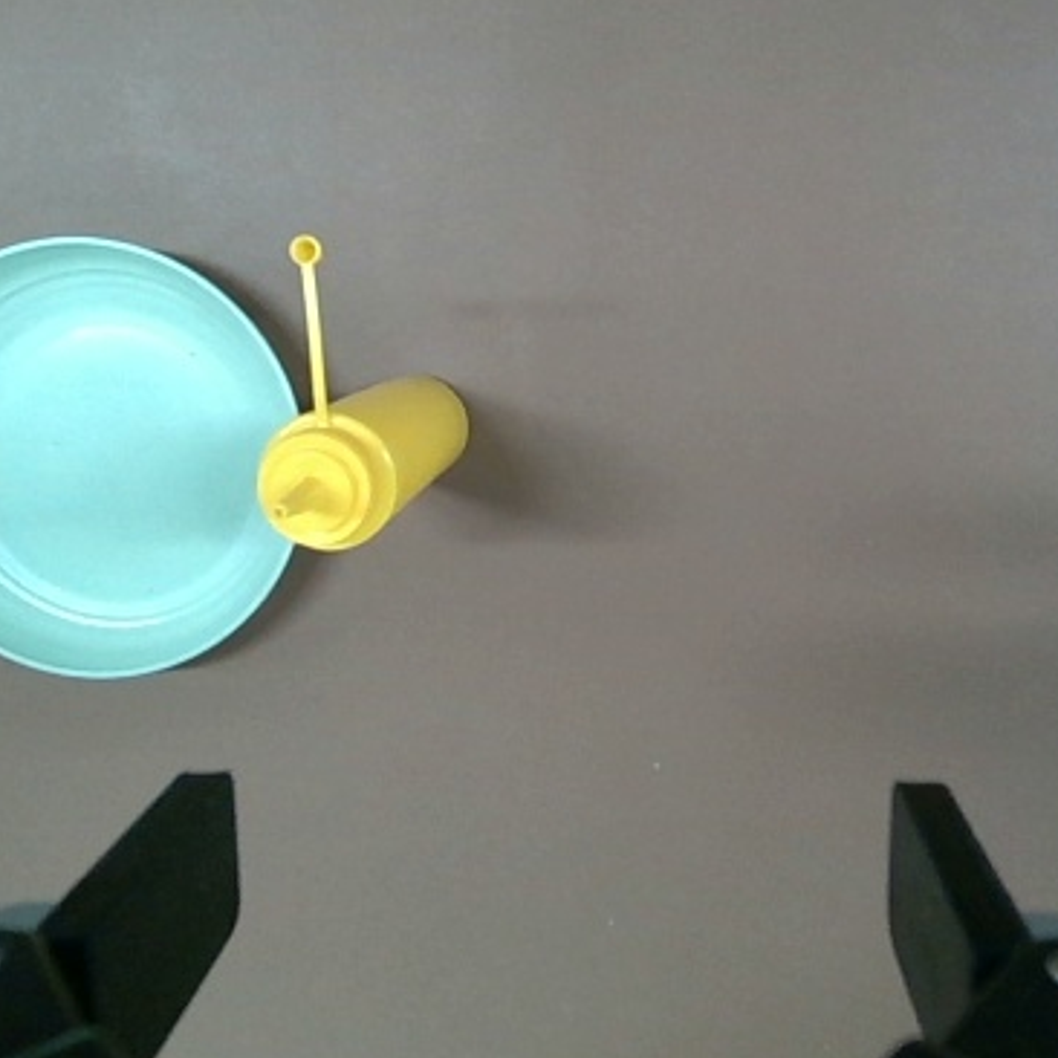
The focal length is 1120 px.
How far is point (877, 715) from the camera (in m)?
0.523
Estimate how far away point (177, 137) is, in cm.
50.3
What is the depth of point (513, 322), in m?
0.507
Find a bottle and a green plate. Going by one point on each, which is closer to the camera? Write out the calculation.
Bottle: pixel (368, 466), depth: about 37.0 cm
Green plate: pixel (76, 461), depth: about 51.4 cm
Depths: 37.0 < 51.4
Closer: bottle
